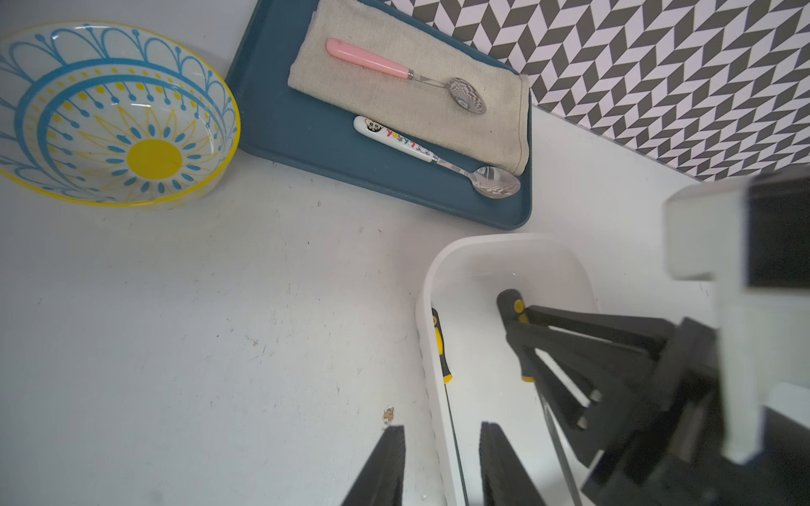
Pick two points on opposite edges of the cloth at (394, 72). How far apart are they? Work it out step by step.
Physical size ≈ 27.7 cm
Opposite edges: (306, 36), (527, 127)
Apparent size = √((527 - 306)² + (127 - 36)²) = 239 px
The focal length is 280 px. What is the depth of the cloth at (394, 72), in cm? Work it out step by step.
Depth = focal length × physical size / apparent size = 280 × 27.7 / 239 = 32.5 cm
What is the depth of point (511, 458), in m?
0.07
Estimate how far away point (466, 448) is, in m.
0.25
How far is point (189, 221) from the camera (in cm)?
23.2
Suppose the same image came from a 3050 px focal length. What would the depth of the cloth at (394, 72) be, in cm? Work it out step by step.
Depth = focal length × physical size / apparent size = 3050 × 27.7 / 239 = 353.5 cm
